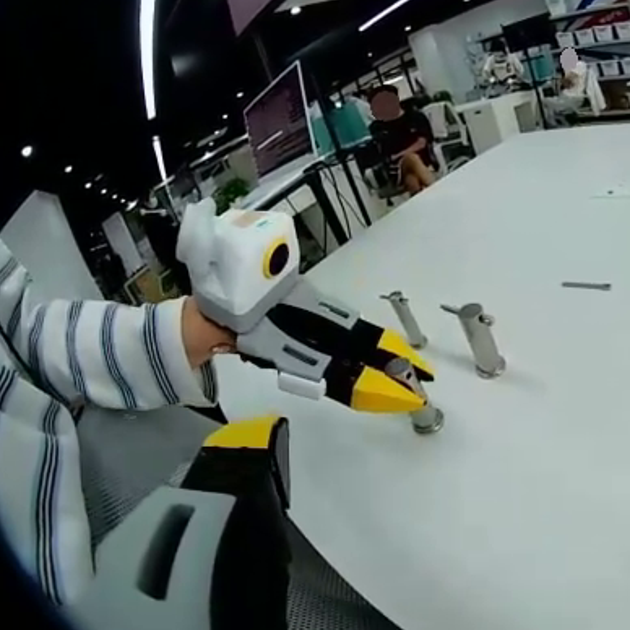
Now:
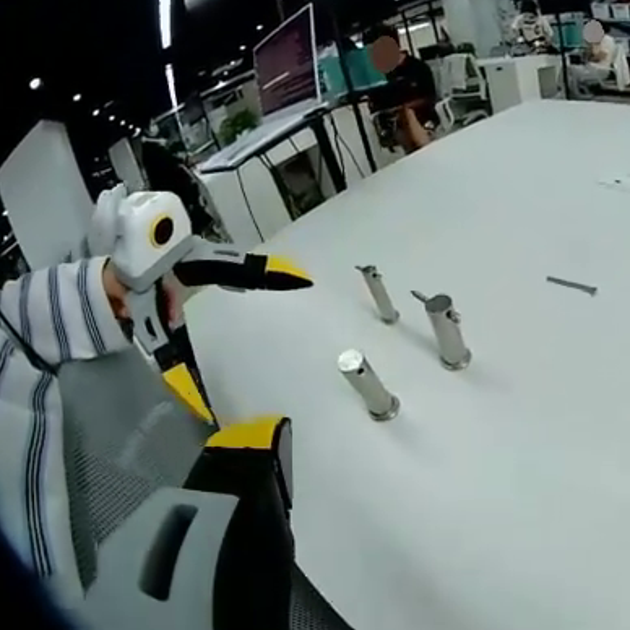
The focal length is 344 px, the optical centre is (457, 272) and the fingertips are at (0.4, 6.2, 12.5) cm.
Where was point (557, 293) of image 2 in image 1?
[573, 295]
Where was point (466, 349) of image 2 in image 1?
[500, 357]
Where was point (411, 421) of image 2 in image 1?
[454, 432]
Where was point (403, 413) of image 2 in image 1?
[447, 424]
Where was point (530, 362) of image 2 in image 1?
[561, 359]
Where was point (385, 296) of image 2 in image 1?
[413, 321]
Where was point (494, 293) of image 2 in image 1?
[516, 304]
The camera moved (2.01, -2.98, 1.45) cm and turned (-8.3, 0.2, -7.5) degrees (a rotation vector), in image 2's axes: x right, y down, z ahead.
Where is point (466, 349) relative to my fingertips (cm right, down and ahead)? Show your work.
In image 1: (500, 357)
Lens distortion: small
Corrected for the turn = (500, 357) rotated by (8.3, -0.2, 7.5) degrees = (490, 310)
Parallax in y = 310 - 349 = -39 px
Pixels from centre = 310 - 272 = 38 px
Depth = (focal length × move down - pixels from centre × move ahead) / parallax = (344 × (-2.98) - 38 × 1.45) / (-39) = (-1025.12 - 55.1) / (-39) = -1080.22 / (-39) = 27.7 cm
Right of the camera ≈ 0.8 cm
Down from the camera ≈ 6.4 cm
Offset = (right, down, depth) - fingertips = (0.8, 6.4, 27.7) - (0.4, 6.2, 12.5) = (0.4, 0.2, 15.2) cm
Would the fingertips close on that exact spot? no
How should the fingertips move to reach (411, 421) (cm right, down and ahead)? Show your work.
In image 1: (454, 432)
Lens distortion: significant, but it mostly cancels in the depth
Corrected for the turn = (454, 432) rotated by (8.3, -0.2, 7.5) degrees = (436, 373)
Parallax in y = 373 - 421 = -48 px
Pixels from centre = 373 - 272 = 101 px
Depth = (focal length × move down - pixels from centre × move ahead) / parallax = (344 × (-2.98) - 101 × 1.45) / (-48) = (-1025.12 - 146.45) / (-48) = -1171.57 / (-48) = 24.4 cm
Right of the camera ≈ -3.6 cm
Down from the camera ≈ 11.4 cm
Offset = (right, down, depth) - fingertips = (-3.6, 11.4, 24.4) - (0.4, 6.2, 12.5) = (-4.0, 5.2, 11.9) cm
Would the fingertips close on that exact spot? no
